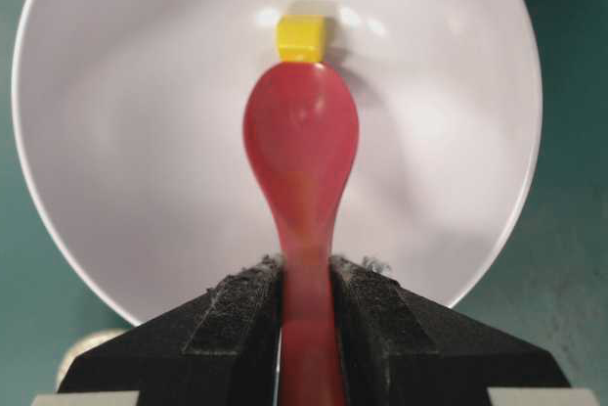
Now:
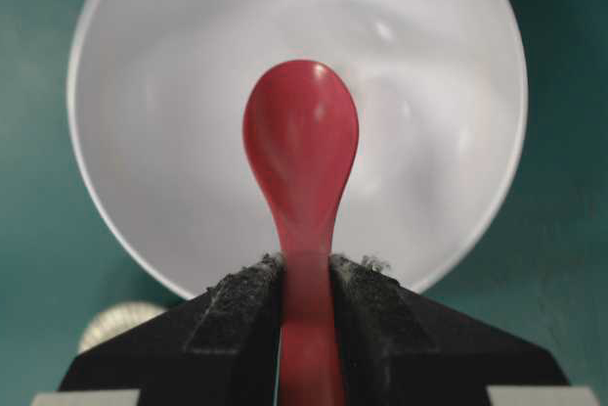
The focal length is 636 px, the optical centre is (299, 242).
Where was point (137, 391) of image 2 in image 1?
on the gripper
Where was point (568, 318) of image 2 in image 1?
[584, 332]
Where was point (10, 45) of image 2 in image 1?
out of view
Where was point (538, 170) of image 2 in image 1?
[555, 172]
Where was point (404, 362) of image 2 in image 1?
on the gripper
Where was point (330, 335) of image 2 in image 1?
moved
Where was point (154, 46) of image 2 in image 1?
[109, 45]
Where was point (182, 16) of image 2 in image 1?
[139, 7]
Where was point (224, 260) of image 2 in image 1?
[200, 284]
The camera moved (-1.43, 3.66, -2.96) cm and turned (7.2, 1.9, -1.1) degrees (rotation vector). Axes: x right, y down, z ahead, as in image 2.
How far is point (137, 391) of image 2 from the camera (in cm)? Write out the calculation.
Match in image 1: it moves with the camera, so can't triangulate
Depth ≈ 8.0 cm
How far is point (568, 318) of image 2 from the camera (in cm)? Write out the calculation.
Match in image 1: (584, 332)
Lens distortion: small
Without the rotation = (584, 332) rotated by (-7.2, -1.9, 1.1) degrees = (564, 419)
Shift in y = 419 - 318 = 101 px
Pixels from centre = 419 - 242 = 177 px
Depth = (focal length * move down - pixels from centre * move ahead) / shift = (636 * 3.66 - 177 * (-2.96)) / 101 = (2327.76 - (-523.92)) / 101 = 2851.68 / 101 = 28.2 cm
